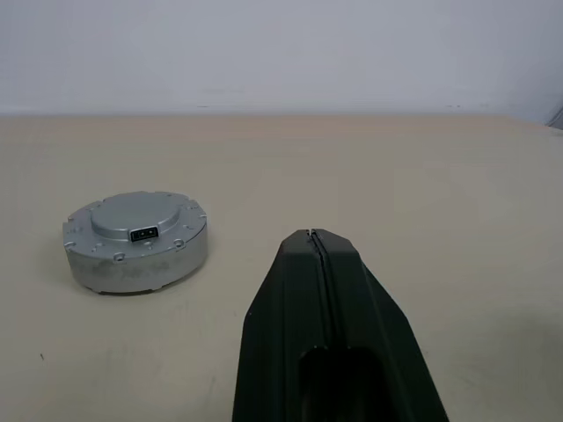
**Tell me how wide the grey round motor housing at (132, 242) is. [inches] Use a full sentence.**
The width of the grey round motor housing at (132, 242) is 3.3 inches.

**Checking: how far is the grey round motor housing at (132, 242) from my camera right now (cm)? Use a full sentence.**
In this image, the depth of the grey round motor housing at (132, 242) is roughly 20.7 centimeters.

